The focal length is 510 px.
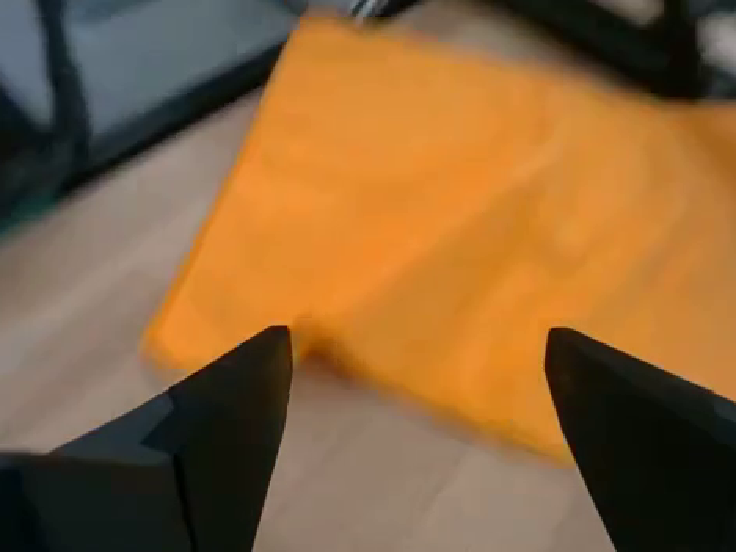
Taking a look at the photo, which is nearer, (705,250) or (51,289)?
(51,289)

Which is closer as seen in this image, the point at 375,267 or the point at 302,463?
the point at 302,463

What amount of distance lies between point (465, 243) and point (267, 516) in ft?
0.57

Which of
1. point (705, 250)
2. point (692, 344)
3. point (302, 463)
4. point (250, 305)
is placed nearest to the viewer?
point (302, 463)

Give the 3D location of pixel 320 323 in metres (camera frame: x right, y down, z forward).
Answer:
(-0.023, 0.023, 0.249)

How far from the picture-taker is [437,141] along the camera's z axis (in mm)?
334

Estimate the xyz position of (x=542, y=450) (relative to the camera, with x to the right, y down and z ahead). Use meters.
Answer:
(0.080, 0.080, 0.234)

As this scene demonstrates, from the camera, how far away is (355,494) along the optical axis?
212 millimetres

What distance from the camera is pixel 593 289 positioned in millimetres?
286

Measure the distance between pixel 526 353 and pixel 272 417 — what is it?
183 mm

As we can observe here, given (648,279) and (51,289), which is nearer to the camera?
(51,289)

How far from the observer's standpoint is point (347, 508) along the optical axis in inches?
8.21

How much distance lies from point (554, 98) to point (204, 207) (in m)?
0.27

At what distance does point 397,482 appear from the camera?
217mm

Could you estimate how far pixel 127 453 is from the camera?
0.06 metres

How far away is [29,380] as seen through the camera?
21.5 centimetres

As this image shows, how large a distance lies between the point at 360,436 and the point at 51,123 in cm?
24.2

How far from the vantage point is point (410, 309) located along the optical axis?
0.863ft

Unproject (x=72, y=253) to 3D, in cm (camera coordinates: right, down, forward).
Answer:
(-14.7, -1.1, 25.2)

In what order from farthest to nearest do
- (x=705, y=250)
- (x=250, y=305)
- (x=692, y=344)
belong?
1. (x=705, y=250)
2. (x=692, y=344)
3. (x=250, y=305)

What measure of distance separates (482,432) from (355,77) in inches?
9.82

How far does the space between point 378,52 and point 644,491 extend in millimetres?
363

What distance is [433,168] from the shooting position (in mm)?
321
